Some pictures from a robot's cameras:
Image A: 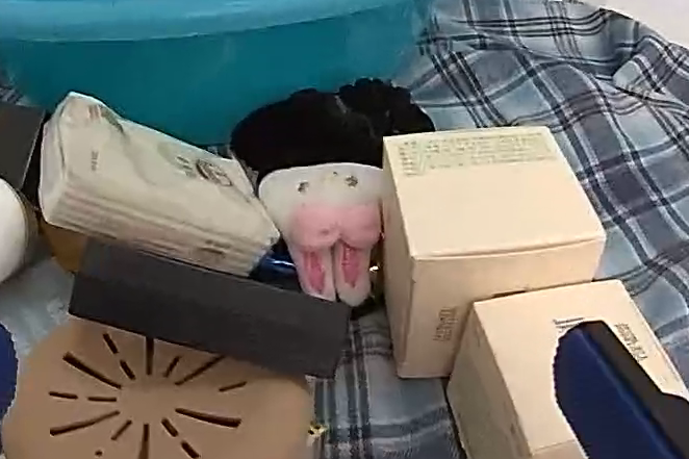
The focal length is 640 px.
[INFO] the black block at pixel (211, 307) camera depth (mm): 148
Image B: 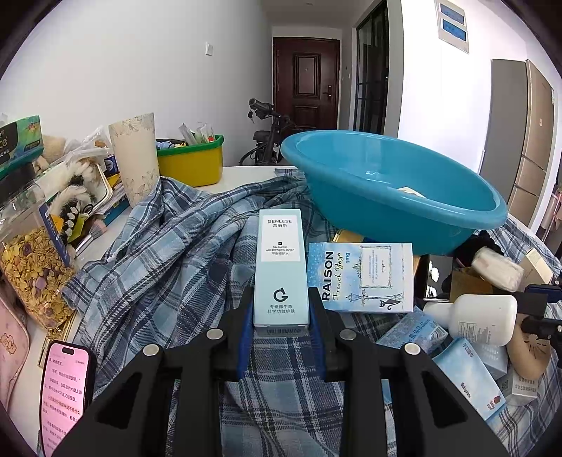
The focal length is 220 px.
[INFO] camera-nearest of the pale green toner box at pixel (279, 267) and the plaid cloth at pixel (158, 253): pale green toner box
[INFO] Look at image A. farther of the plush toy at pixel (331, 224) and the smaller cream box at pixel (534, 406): plush toy
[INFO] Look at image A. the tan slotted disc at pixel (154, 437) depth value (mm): 142
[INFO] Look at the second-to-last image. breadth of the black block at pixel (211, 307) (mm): 20
